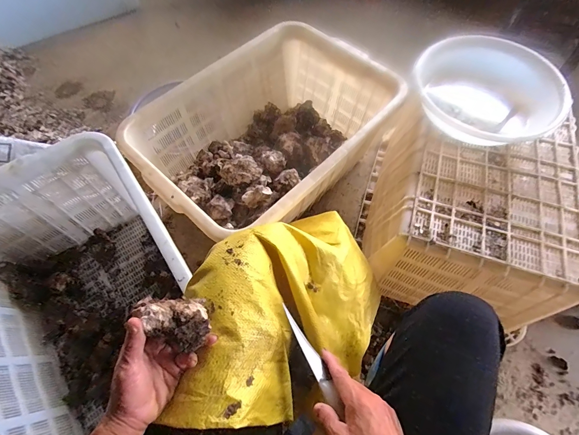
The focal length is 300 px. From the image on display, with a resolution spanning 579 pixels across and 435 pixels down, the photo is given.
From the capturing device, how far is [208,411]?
336 millimetres

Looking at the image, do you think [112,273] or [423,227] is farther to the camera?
[112,273]

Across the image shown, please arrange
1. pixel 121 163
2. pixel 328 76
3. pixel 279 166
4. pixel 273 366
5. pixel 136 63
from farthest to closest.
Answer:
pixel 136 63 > pixel 328 76 > pixel 279 166 > pixel 121 163 > pixel 273 366

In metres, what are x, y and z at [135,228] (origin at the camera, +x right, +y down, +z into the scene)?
(-0.453, 0.032, 0.876)

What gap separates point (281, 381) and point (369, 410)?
5.08 inches

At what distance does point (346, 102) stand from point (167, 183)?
606 mm

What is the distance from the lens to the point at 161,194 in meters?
0.620

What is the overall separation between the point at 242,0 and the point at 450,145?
1.324 m

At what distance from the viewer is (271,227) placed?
0.490 m

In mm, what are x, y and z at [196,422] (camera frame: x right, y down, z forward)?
(-103, 229, 333)

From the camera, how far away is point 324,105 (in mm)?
996

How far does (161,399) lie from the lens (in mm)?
348

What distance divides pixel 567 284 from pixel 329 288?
0.414m

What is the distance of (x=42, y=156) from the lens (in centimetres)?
65.4

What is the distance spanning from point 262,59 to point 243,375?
841 mm

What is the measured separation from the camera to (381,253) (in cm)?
65.7

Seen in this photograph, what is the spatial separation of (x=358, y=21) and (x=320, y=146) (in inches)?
38.67

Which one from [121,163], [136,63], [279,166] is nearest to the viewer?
[121,163]

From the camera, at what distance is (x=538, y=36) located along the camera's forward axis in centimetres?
118.0

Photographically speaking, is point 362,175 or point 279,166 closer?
point 279,166

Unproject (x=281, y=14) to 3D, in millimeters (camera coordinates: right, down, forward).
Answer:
(-40, -999, 1472)

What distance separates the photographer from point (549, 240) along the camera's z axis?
56.5cm

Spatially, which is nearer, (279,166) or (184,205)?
(184,205)
